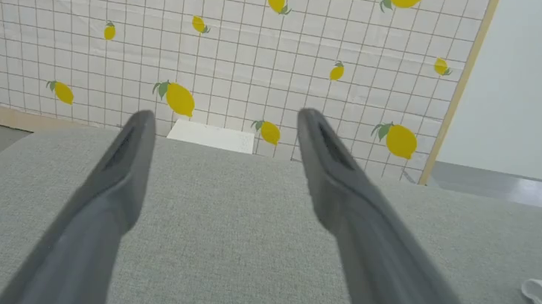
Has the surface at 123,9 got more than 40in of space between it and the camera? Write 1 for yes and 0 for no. 0
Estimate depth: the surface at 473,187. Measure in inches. 52.3in
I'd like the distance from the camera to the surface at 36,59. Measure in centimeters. 91.7cm
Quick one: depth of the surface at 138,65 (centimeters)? 93.0cm
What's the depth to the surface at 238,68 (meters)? 0.935m
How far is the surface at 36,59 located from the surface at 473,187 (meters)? 1.419m
